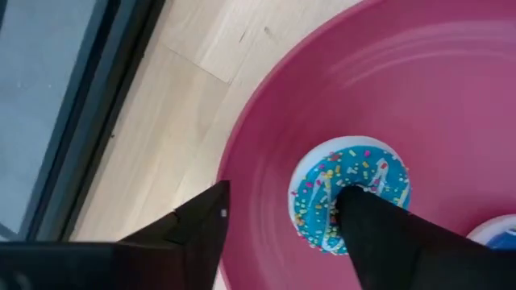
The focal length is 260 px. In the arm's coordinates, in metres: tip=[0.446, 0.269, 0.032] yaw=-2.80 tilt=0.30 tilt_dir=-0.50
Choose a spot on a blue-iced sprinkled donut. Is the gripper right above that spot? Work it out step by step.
Blue-iced sprinkled donut: at (323, 193)
Spot straight below the gripper: (284, 193)
Gap right in the image ≈ 0.016 m
Gap up in the image ≈ 0.004 m
Image right, in the arm's axes = (cos(yaw), sin(yaw)) = (cos(-2.80), sin(-2.80)) = (-0.942, -0.335)
Image up, in the arm's axes = (-sin(yaw), cos(yaw)) = (0.335, -0.942)
Move = gap right × image right + gap up × image up = 0.016 × (-0.942, -0.335) + 0.004 × (0.335, -0.942) = (-0.014, -0.009) m
Goal = tip + move = (0.446, 0.269) + (-0.014, -0.009) = (0.432, 0.260) m
Distance to move = √((-0.014)² + (-0.009)²) = 0.017 m
Lined up (within 0.02 m)? 0.017 < 0.02, so yes
